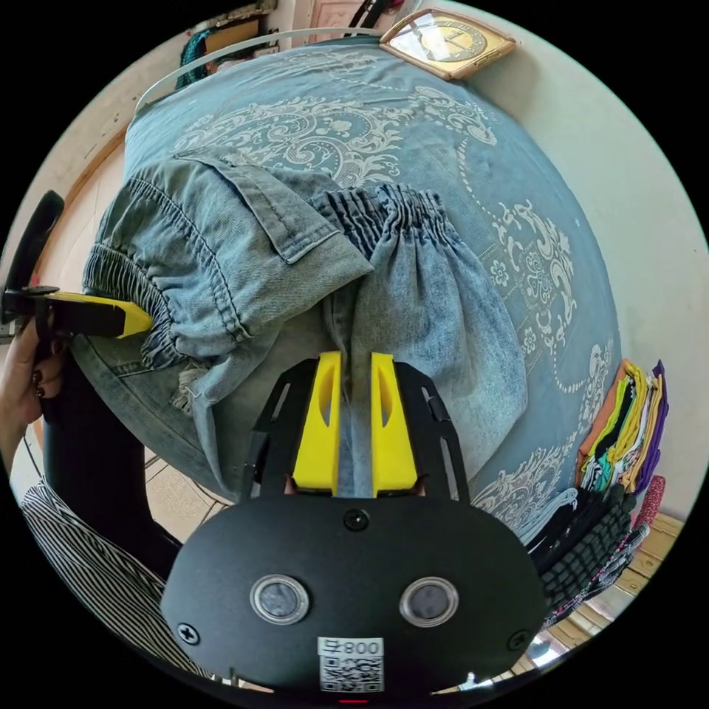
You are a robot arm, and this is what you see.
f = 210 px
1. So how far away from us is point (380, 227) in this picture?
Point (380, 227) lies at roughly 5.9 inches from the camera.
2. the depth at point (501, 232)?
The camera's distance to point (501, 232) comes out to 7.8 inches.
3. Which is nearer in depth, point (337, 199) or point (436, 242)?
The nearer to the camera, of point (337, 199) and point (436, 242), is point (337, 199).
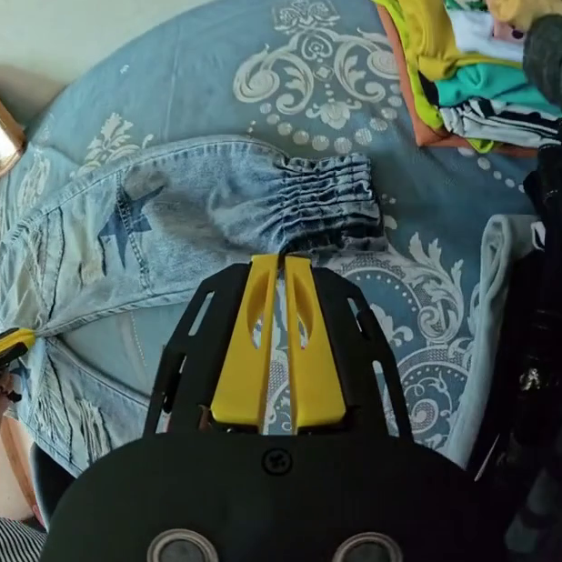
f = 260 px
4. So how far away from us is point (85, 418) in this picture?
Point (85, 418) lies at roughly 10.4 inches from the camera.
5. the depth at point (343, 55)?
The camera's distance to point (343, 55) comes out to 8.1 inches.
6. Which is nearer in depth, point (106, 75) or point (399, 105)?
The nearer to the camera, of point (106, 75) and point (399, 105), is point (399, 105).
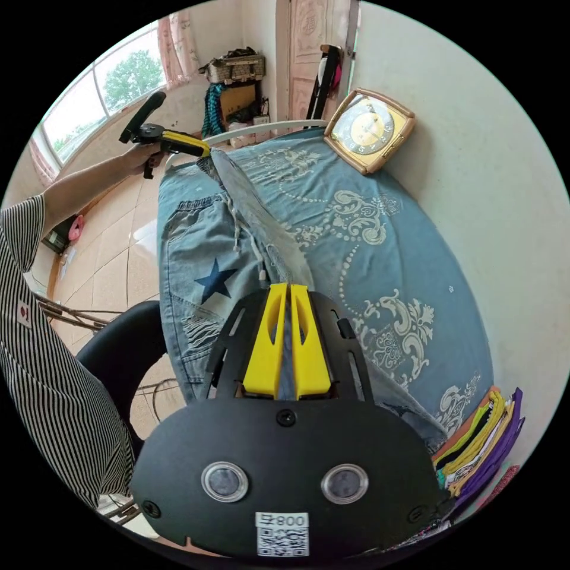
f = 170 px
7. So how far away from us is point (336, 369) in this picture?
Point (336, 369) lies at roughly 2.6 inches from the camera.
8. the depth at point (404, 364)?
The camera's distance to point (404, 364) comes out to 11.4 inches.
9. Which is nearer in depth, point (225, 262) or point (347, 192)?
The nearer to the camera, of point (225, 262) and point (347, 192), is point (225, 262).
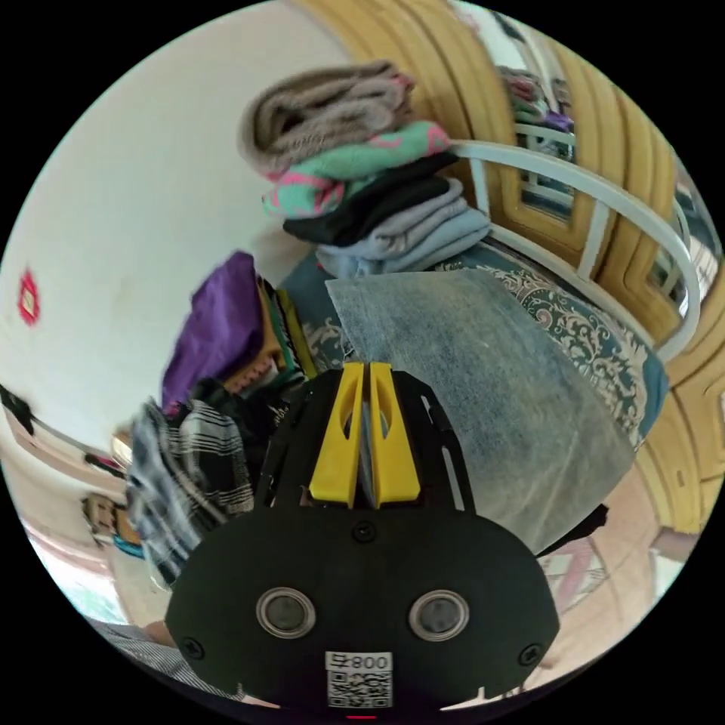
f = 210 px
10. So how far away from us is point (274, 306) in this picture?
Point (274, 306) lies at roughly 15.5 inches from the camera.
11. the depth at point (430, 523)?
The camera's distance to point (430, 523) comes out to 1.8 inches.
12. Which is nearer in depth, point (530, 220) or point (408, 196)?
The nearer to the camera, of point (530, 220) and point (408, 196), is point (408, 196).
